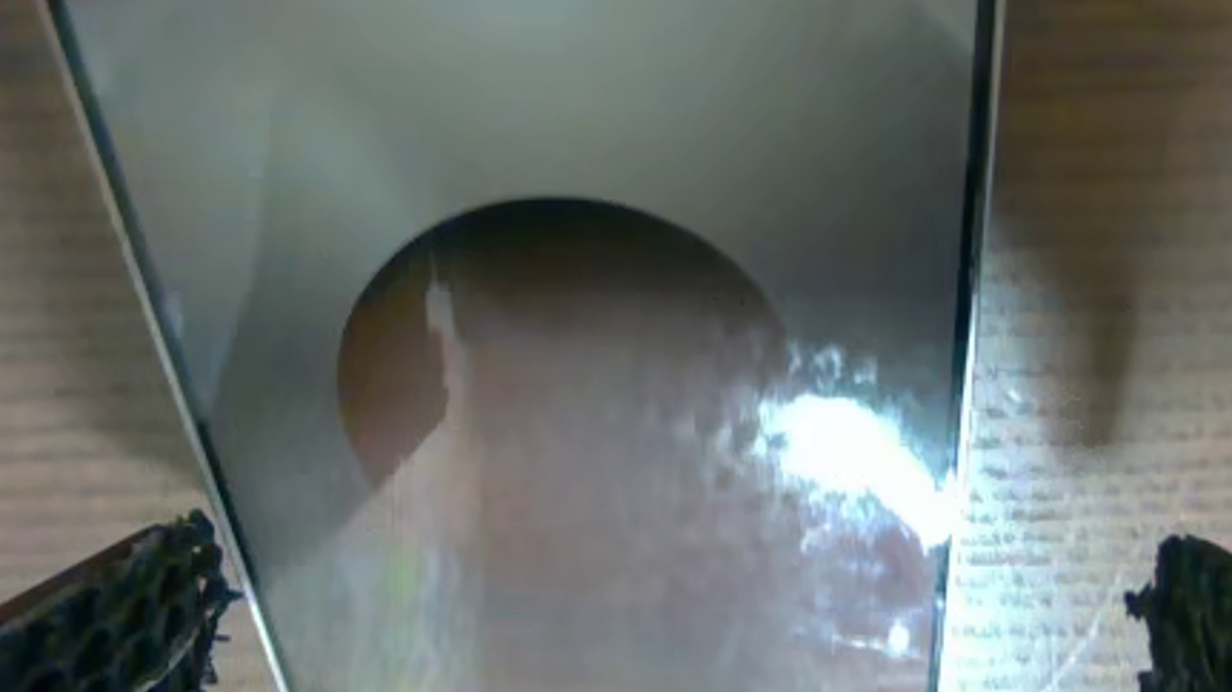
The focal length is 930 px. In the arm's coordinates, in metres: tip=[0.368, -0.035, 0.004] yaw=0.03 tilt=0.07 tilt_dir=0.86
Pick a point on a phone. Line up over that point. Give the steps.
Phone: pixel (533, 98)
Spot straight below the gripper: (689, 536)
Error right in the picture ≈ -0.014 m
Error up in the picture ≈ 0.049 m
Picture right, in the arm's axes = (cos(yaw), sin(yaw)) = (cos(0.03), sin(0.03)) = (1.000, 0.030)
Picture up, in the arm's axes = (-sin(yaw), cos(yaw)) = (-0.030, 1.000)
Move = error right × picture right + error up × picture up = -0.014 × (1.000, 0.030) + 0.049 × (-0.030, 1.000) = (-0.015, 0.049) m
Target = tip + move = (0.368, -0.035) + (-0.015, 0.049) = (0.353, 0.014) m
Distance to move = √((-0.015)² + 0.049²) = 0.051 m
Lined up already (within 0.02 m)? 0.051 ≥ 0.02, so no
